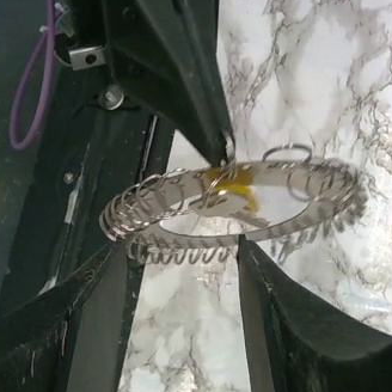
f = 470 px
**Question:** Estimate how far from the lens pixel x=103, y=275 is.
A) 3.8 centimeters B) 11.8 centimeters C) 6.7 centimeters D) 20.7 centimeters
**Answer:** B) 11.8 centimeters

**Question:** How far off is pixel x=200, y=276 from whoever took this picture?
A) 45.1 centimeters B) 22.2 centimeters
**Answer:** A) 45.1 centimeters

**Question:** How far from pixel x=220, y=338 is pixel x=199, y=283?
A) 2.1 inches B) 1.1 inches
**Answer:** A) 2.1 inches

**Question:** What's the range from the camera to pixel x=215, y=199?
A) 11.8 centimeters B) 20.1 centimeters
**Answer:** B) 20.1 centimeters

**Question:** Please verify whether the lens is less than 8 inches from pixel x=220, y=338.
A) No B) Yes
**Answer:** A) No

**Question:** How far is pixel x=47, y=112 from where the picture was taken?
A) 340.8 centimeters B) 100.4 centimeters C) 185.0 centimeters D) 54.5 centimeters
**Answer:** D) 54.5 centimeters

